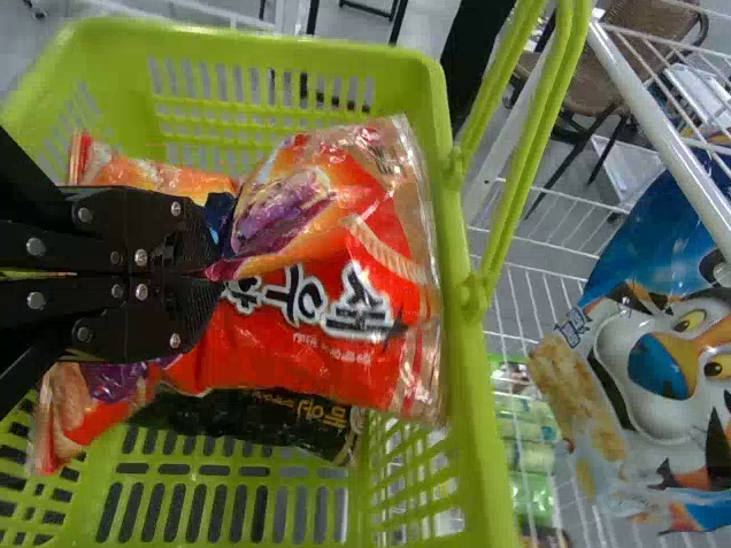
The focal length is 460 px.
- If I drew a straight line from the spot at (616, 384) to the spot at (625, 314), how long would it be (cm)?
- 5.9 cm
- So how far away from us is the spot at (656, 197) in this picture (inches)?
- 14.7 in
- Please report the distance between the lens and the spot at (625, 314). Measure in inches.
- 14.8 in
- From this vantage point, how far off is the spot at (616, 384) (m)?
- 0.363 m
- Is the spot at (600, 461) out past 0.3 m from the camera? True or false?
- True
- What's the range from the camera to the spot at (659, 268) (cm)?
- 36.5 cm
